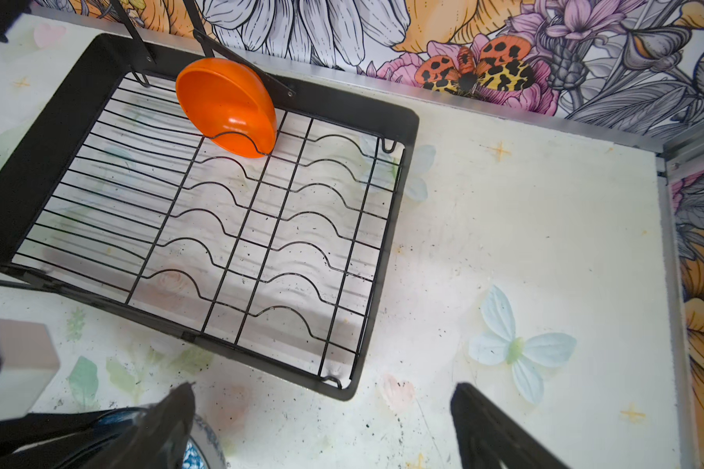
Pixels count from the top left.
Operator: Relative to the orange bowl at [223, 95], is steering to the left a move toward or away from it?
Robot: toward
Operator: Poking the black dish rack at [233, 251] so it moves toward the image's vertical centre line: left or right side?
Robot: left
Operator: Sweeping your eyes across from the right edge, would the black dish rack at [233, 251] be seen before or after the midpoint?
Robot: after
